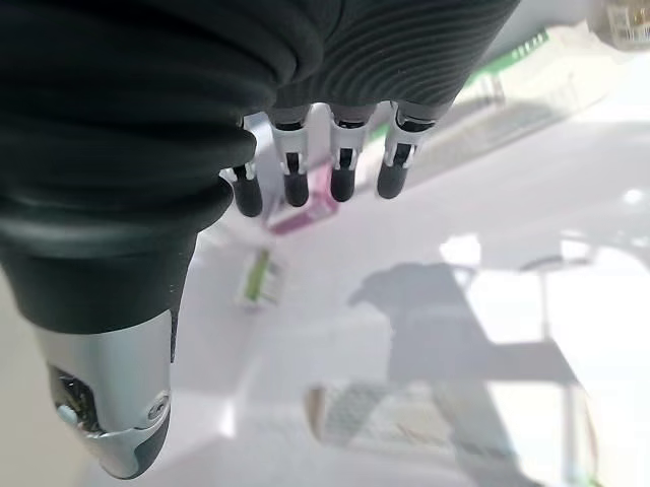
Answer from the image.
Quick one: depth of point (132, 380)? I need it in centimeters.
6.6
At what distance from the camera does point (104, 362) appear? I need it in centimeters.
6.0
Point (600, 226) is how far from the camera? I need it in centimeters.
18.1
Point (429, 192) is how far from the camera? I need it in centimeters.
27.4
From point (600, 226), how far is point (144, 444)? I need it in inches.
9.4
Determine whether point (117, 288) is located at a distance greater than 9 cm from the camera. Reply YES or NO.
NO.
